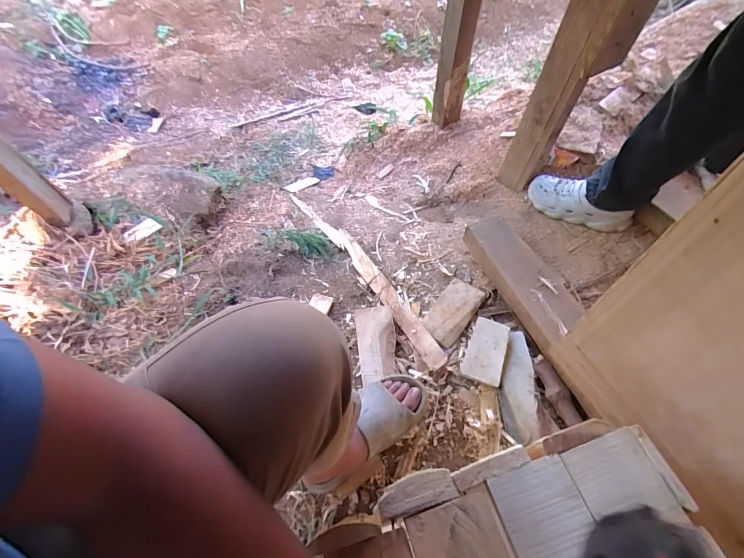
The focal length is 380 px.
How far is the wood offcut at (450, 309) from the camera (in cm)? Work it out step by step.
Edge pixels: (475, 287), (437, 343)
Real span ~ 16.6 cm
Span in the image = sqrt((475 - 437)**2 + (343 - 287)**2) = 68 px
Depth = focal length * real span / span in the image = 380 * 16.6 / 68 = 92.8 cm
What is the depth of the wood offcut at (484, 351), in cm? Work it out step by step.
Edge pixels: (496, 321), (477, 382)
Real span ~ 14.5 cm
Span in the image = sqrt((496 - 477)**2 + (382 - 321)**2) = 64 px
Depth = focal length * real span / span in the image = 380 * 14.5 / 64 = 86.1 cm
